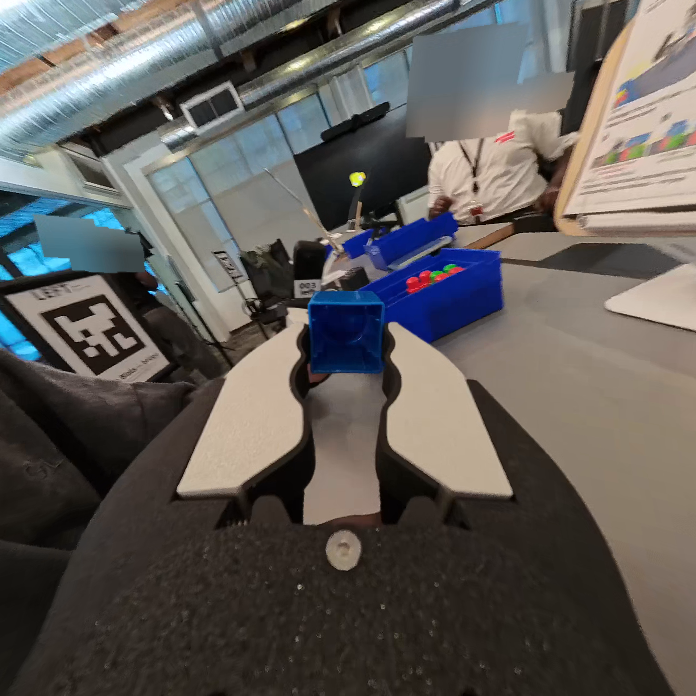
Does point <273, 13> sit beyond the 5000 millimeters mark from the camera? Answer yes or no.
no
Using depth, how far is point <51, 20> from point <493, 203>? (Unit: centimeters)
306.5
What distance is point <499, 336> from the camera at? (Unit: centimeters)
45.8
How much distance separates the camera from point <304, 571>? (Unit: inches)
1.8
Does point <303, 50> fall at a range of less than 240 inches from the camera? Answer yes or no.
yes
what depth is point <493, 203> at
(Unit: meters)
1.252
